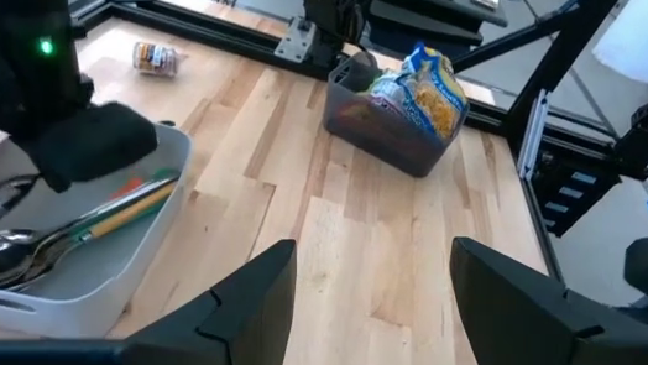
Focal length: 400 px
- How far would I have to move to get from the orange-handled utensil at (118, 220) to the tray at (125, 272) in a straight line? Answer in a sentence.
- The vector from the orange-handled utensil at (118, 220) to the tray at (125, 272) has a length of 8.2 cm.
- Quick sanity check: the surface at (215, 250) more than 78 cm out from the camera? (Y/N)
- N
- Find the real distance, not the image one, between the surface at (200, 130) and the surface at (354, 146). Answer in a sentence.
- The distance of the surface at (200, 130) from the surface at (354, 146) is about 21.7 cm.
- what depth is the tray at (125, 272) at
Answer in a sentence.
- In camera coordinates, the tray at (125, 272) has a depth of 31.4 cm.
- The orange-handled utensil at (118, 220) is it farther from camera than the surface at (149, 30)? (Y/N)
- N
